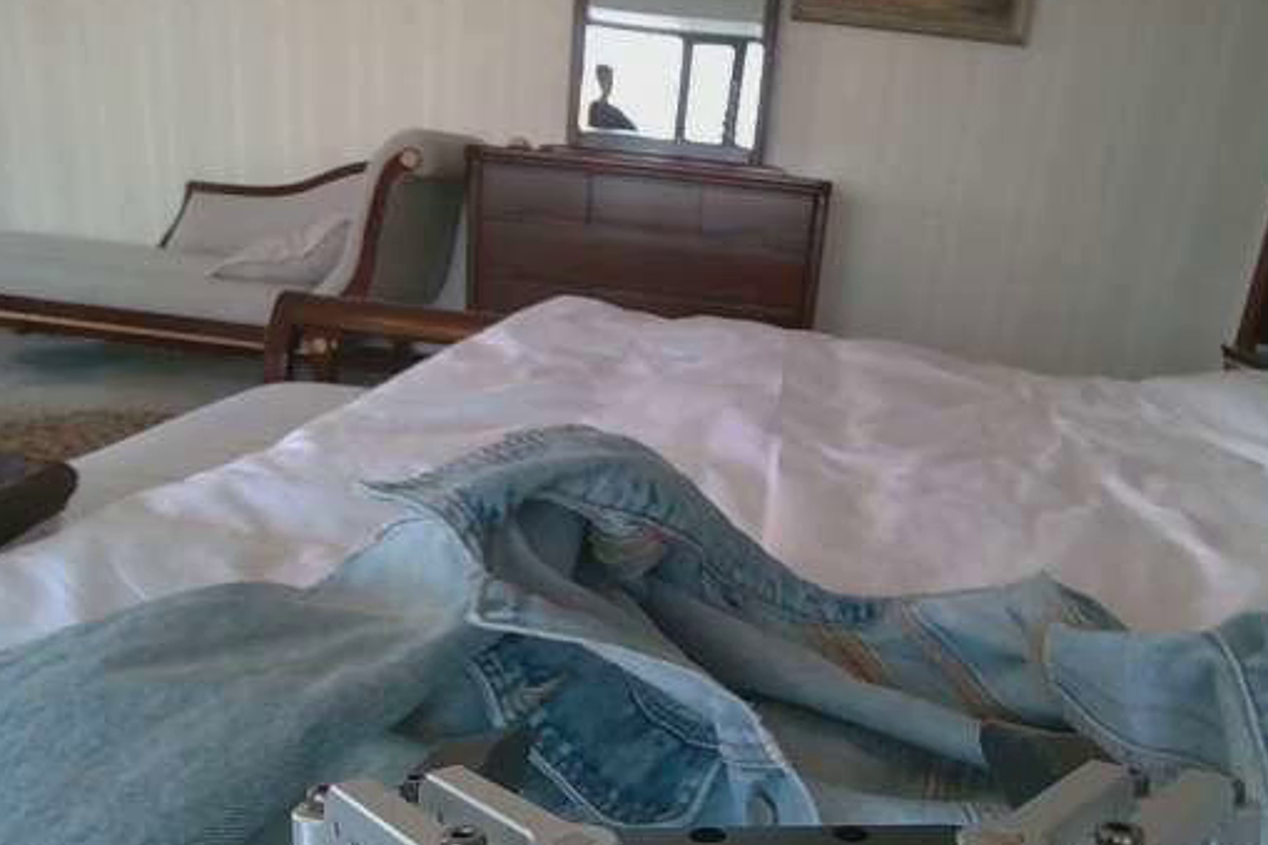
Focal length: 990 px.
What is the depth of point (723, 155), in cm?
346.9
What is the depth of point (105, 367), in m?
3.391
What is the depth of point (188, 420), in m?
1.445
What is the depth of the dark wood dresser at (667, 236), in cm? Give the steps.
Real size ~ 113.0 cm
Edge pixels: (468, 228), (819, 243)
Apparent size = sqrt((819 - 468)**2 + (243 - 228)**2) = 351 px
Distance = focal length * real size / apparent size = 990 * 113.0 / 351 = 318.7 cm
